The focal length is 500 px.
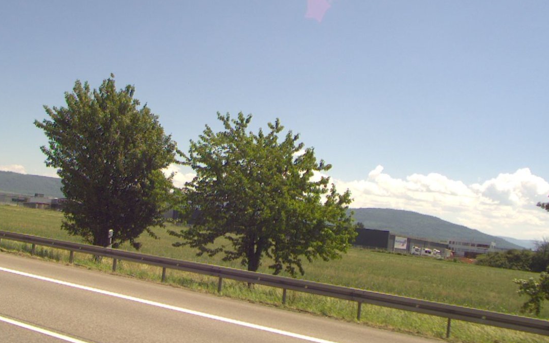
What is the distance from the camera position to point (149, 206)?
916 inches

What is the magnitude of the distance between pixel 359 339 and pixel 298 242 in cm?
987

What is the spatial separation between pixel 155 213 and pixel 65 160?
227 inches

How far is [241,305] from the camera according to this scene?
12037mm

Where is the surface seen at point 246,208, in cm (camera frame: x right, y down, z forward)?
(-102, 127, 1822)

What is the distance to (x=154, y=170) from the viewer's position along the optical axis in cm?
2209

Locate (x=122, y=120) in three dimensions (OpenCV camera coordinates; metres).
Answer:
(-6.63, -2.19, 21.67)

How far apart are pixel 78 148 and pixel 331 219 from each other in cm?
1104

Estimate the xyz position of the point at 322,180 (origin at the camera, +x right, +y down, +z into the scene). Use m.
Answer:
(1.88, 0.37, 21.25)

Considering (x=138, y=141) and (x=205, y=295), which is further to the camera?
(x=138, y=141)

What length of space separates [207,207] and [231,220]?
1833mm

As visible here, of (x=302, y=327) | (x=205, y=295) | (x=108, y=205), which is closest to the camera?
(x=302, y=327)

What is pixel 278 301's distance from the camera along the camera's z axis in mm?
15180

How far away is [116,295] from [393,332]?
20.7ft

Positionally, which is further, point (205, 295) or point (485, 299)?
point (485, 299)

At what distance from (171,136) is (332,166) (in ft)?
24.0

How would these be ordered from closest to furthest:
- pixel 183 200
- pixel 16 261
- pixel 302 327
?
pixel 302 327 < pixel 16 261 < pixel 183 200

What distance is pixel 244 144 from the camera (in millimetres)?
20366

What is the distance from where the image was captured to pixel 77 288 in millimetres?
10778

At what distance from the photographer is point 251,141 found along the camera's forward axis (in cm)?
2016

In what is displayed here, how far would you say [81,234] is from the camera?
22.0 m

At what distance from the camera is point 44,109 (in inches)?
920

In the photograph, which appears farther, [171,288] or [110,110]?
[110,110]
